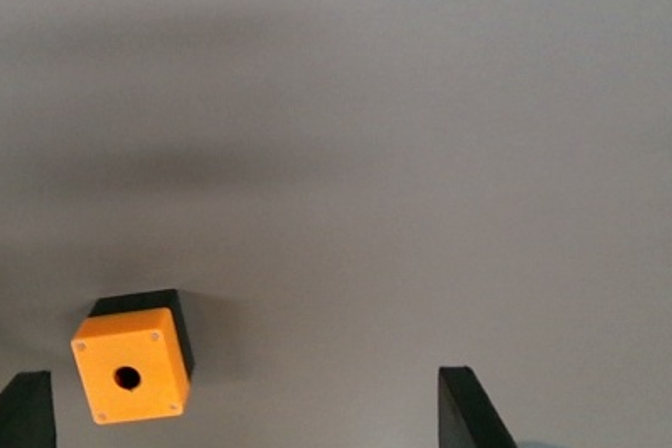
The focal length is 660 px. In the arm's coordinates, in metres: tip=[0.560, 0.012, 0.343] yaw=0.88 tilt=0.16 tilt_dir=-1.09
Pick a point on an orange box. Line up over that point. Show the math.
Orange box: at (134, 352)
Spot straight below the gripper: (299, 97)
Gap right in the image ≈ -0.126 m
Gap up in the image ≈ -0.186 m
Image right, in the arm's axes = (cos(yaw), sin(yaw)) = (cos(0.88), sin(0.88)) = (0.637, 0.771)
Image up, in the arm's axes = (-sin(yaw), cos(yaw)) = (-0.771, 0.637)
Move = gap right × image right + gap up × image up = -0.126 × (0.637, 0.771) + (-0.186) × (-0.771, 0.637) = (0.063, -0.216) m
New position = tip + move = (0.560, 0.012) + (0.063, -0.216) = (0.623, -0.204) m
Length of the move = √(0.063² + (-0.216)²) = 0.225 m
Lined up already (within 0.02 m)? 0.225 ≥ 0.02, so no
